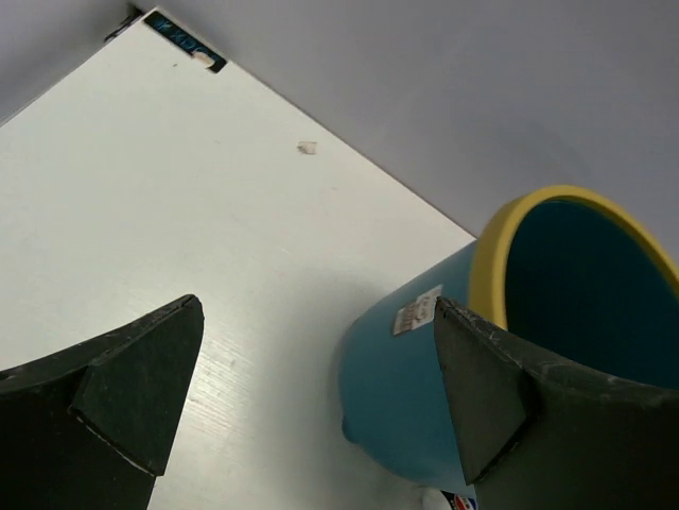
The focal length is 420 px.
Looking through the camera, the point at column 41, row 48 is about 45.9 cm away.
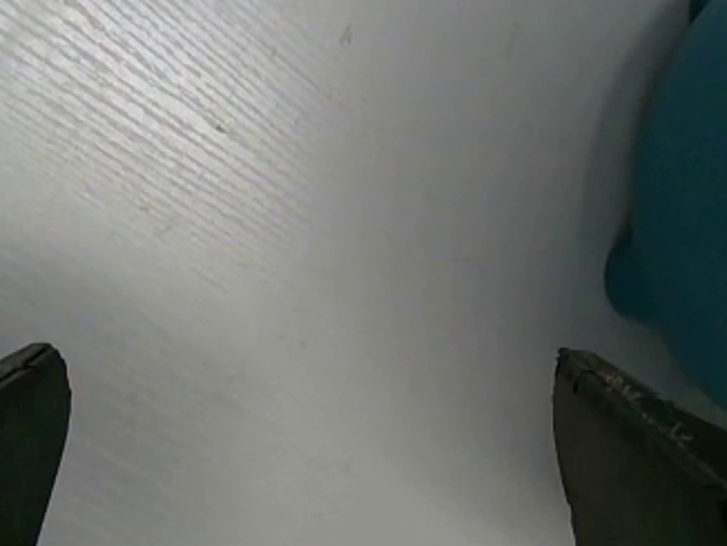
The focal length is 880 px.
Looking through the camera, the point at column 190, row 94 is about 25.8 cm away.
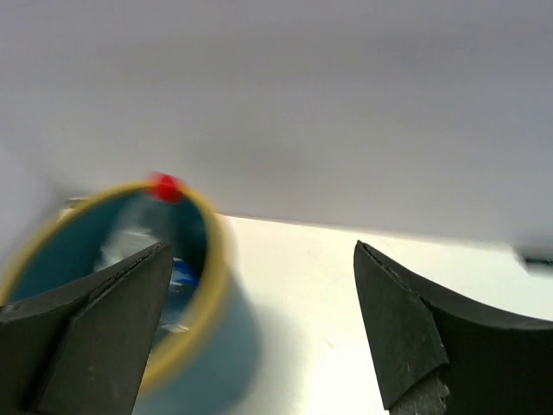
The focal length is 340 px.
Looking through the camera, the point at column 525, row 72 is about 35.1 cm away.
